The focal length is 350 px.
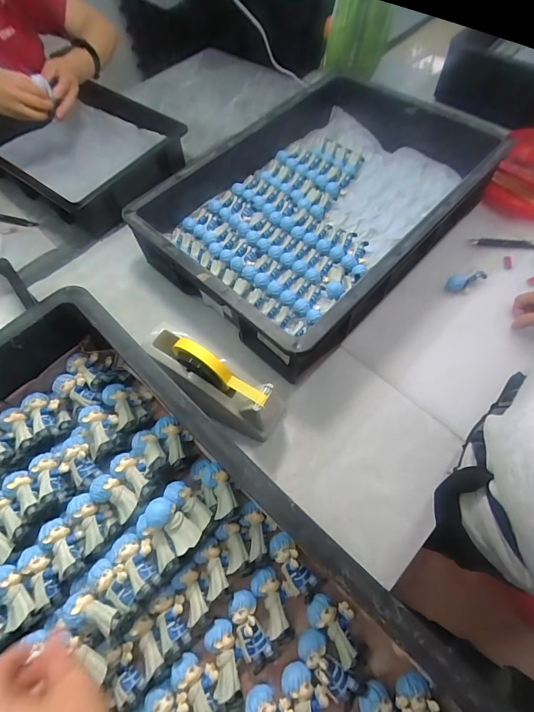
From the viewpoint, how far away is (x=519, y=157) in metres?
0.720

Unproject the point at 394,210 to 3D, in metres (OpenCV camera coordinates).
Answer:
(0.249, -0.284, 0.678)

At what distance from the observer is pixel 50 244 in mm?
727

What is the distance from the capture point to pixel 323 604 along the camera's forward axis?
12.91 inches

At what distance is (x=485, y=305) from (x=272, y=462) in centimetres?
46.5

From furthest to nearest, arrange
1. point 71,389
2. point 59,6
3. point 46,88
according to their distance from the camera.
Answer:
point 59,6 → point 46,88 → point 71,389

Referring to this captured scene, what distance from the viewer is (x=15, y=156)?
822mm

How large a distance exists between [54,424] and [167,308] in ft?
0.964

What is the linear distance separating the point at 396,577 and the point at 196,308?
51.0 centimetres

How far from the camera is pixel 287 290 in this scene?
595 millimetres

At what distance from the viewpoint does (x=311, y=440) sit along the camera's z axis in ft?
1.705

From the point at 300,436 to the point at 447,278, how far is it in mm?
399

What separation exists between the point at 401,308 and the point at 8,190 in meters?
0.899

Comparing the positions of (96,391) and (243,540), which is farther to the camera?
(96,391)

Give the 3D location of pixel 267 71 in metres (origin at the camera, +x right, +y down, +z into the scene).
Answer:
(0.001, -0.738, 0.901)

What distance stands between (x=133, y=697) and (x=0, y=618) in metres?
0.141

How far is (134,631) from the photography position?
0.328m

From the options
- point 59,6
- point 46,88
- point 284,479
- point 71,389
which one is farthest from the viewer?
point 59,6

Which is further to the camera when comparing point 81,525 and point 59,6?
point 59,6

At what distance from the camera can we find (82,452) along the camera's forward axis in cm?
37.4

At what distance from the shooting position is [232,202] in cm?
68.9

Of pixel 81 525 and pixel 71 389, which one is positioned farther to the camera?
pixel 71 389

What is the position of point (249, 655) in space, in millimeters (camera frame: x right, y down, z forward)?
(-16, 273, 317)
